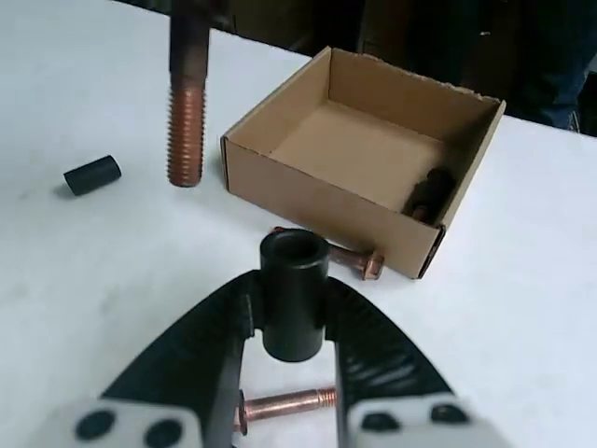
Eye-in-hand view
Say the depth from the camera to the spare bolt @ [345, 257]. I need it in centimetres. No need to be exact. Around 27 centimetres.
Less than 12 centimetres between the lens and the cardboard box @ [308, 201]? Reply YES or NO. NO.
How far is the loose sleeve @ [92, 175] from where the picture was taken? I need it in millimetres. Around 296 millimetres.
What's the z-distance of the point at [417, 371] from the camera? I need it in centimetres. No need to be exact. Around 9 centimetres.
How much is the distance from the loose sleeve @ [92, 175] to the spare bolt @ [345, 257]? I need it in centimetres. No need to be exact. Around 19 centimetres.
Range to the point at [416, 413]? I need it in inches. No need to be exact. Around 3 inches.
